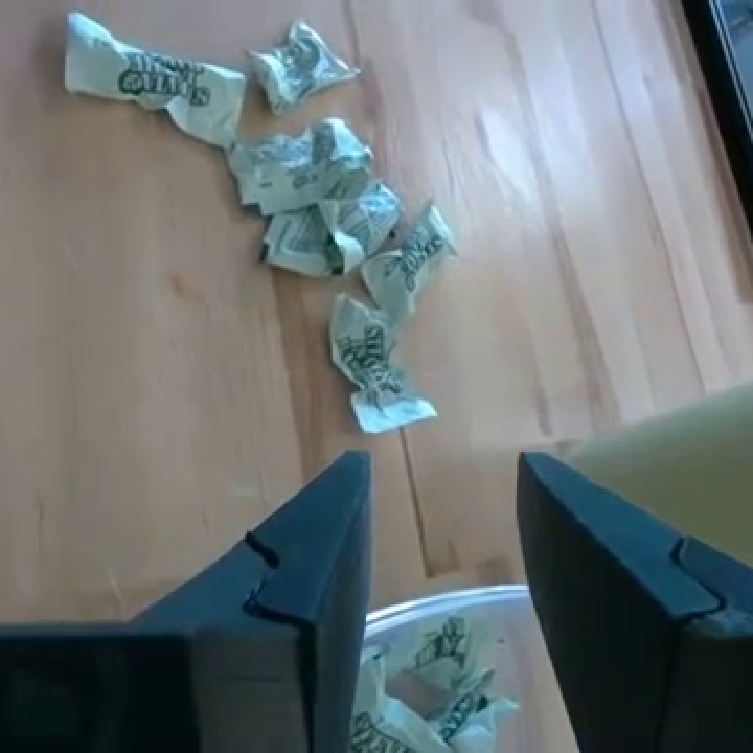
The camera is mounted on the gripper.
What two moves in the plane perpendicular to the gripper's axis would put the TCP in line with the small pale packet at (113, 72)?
left: 0.100 meters / up: 0.070 meters
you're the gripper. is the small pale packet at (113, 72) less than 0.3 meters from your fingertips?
yes
